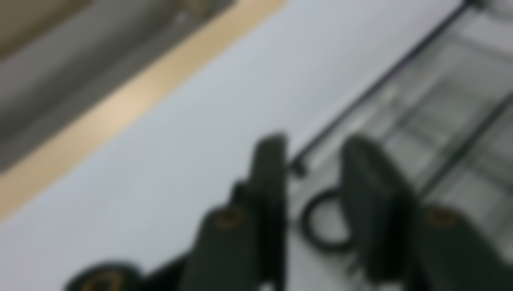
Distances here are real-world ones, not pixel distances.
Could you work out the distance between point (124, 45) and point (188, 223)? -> 1.91 m
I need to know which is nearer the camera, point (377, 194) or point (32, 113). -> point (377, 194)
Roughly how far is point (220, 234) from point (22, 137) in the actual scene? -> 1.97 m
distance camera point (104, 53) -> 1.97 m
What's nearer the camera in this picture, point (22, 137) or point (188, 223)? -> point (188, 223)
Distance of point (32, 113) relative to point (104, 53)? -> 0.47 m
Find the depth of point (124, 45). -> 1.95 m
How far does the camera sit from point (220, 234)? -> 0.07 m
